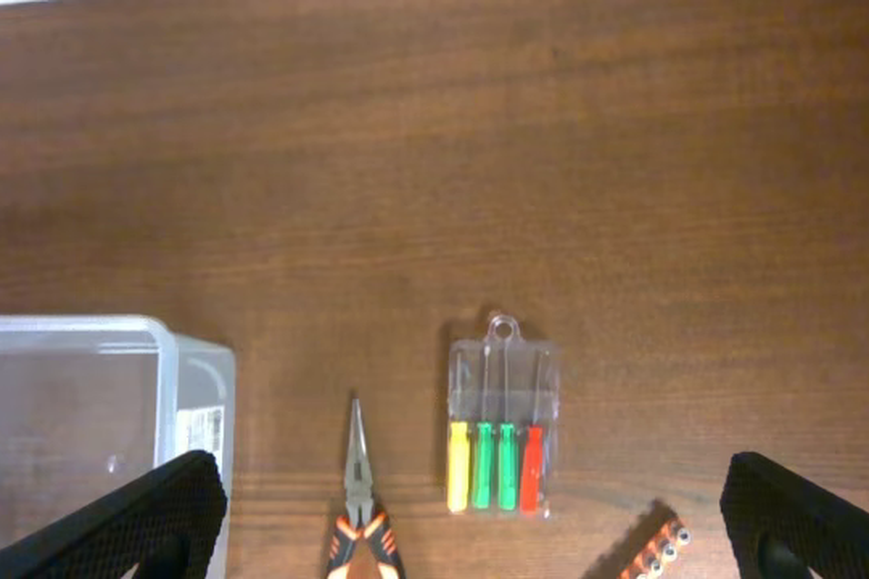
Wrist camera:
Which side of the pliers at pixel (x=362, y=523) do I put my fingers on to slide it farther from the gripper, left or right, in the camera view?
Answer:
Right
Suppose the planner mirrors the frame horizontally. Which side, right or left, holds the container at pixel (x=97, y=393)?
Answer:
Right
